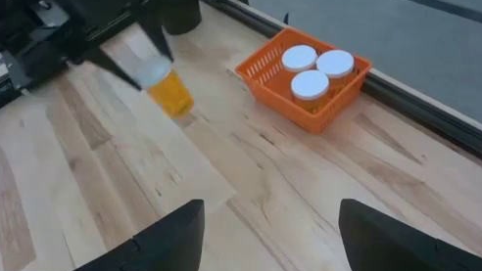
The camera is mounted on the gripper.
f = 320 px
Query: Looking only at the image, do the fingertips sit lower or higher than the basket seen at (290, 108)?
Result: lower
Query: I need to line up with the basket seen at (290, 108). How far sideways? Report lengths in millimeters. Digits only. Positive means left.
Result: -51
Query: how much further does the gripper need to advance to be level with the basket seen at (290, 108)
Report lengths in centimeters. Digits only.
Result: 31.0
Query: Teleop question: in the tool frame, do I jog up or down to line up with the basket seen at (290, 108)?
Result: down
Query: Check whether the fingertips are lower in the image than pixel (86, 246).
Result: no
